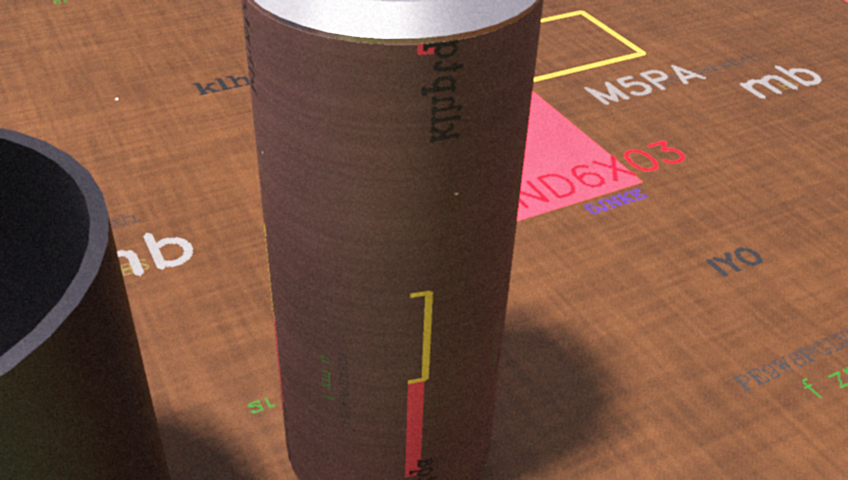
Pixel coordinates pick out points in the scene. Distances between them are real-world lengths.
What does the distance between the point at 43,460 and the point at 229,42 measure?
308mm

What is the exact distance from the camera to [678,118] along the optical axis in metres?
0.376

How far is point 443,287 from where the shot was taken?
0.172m

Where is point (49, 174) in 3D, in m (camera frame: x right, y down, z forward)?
(-0.070, -0.012, 0.169)

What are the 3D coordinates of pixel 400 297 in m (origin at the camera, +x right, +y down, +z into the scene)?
(-0.004, 0.011, 0.171)

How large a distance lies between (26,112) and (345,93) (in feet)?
0.872

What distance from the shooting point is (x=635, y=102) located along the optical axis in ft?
1.264

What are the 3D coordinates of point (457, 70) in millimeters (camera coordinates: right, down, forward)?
(5, -27, 144)

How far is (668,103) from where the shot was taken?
386 mm

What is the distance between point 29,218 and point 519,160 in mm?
98

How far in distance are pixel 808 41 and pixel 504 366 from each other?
272 millimetres

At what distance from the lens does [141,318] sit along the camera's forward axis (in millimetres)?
274

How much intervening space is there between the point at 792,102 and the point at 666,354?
0.575 ft

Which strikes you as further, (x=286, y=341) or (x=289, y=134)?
(x=286, y=341)

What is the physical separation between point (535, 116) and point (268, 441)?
0.627 ft

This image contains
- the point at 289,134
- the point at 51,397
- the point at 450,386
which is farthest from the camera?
the point at 450,386

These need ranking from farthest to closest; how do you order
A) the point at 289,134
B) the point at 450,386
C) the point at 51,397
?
1. the point at 450,386
2. the point at 289,134
3. the point at 51,397

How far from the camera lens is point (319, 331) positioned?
182 mm

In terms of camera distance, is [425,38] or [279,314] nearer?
[425,38]

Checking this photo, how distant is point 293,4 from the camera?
142 millimetres

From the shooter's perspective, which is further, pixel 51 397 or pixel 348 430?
pixel 348 430

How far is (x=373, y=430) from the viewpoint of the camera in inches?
7.69

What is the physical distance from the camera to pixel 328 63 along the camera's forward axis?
5.60 inches
